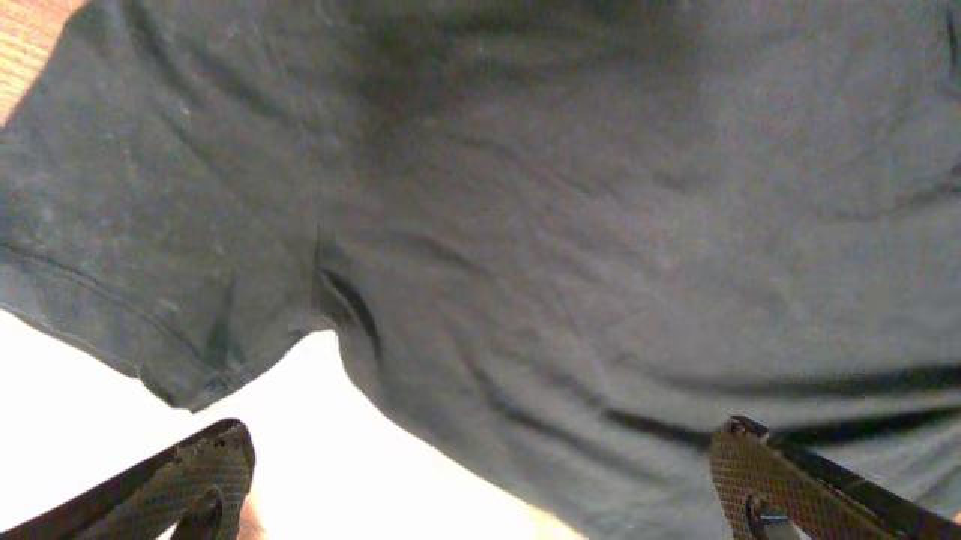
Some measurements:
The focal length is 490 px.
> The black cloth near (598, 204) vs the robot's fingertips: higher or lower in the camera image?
higher
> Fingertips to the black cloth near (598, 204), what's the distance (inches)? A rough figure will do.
approximately 7 inches
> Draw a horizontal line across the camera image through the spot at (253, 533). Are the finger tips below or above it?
above
